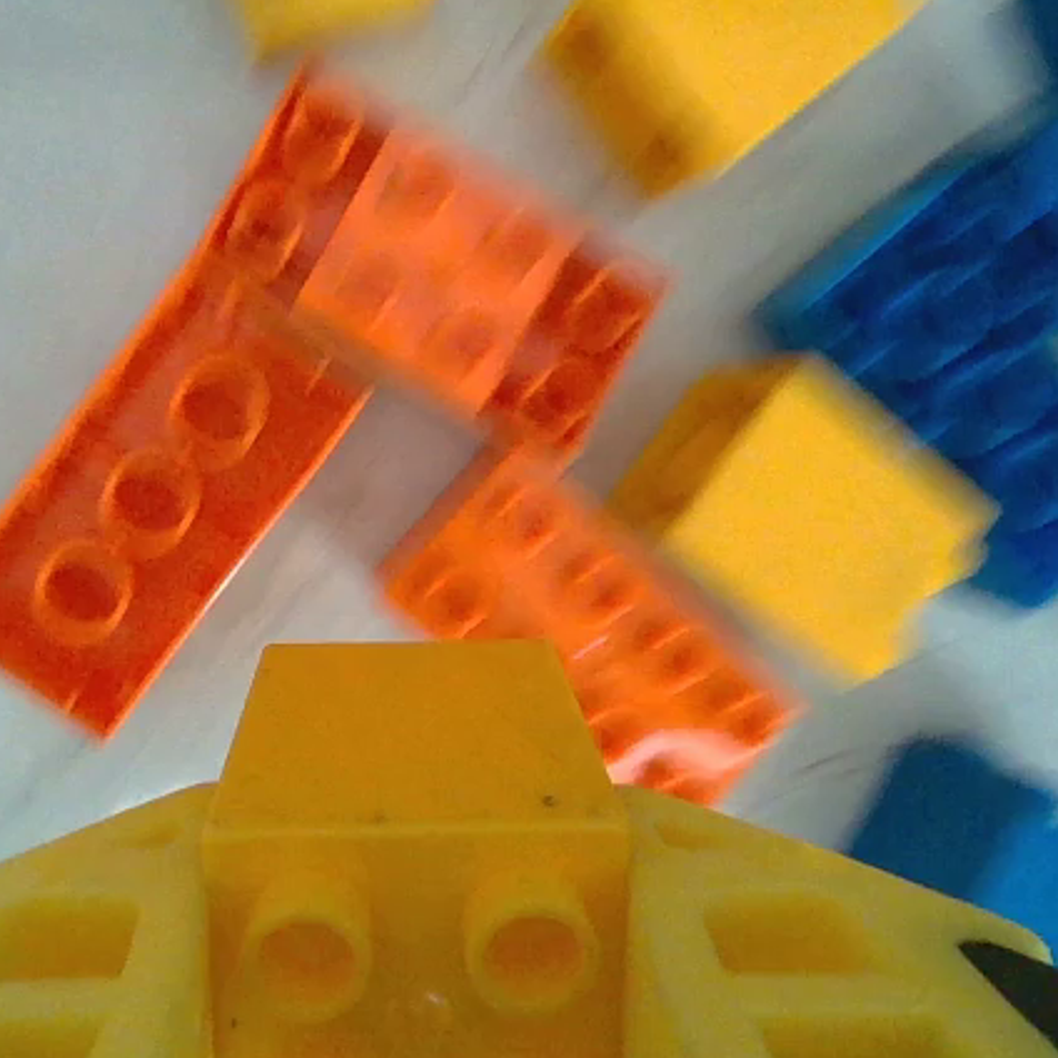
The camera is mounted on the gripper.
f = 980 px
Input: In a mirror-image copy of this picture, where would the orange brick near [200, 432] be relative to the larger yellow brick near [782, 482]: left or right?
Output: right
Input: If the orange brick near [200, 432] is tapped gently on its right side as the camera sees it, so it shifts a bit, are the larger yellow brick near [782, 482] and the orange brick near [200, 432] closer together or further apart afterwards?
Output: further apart
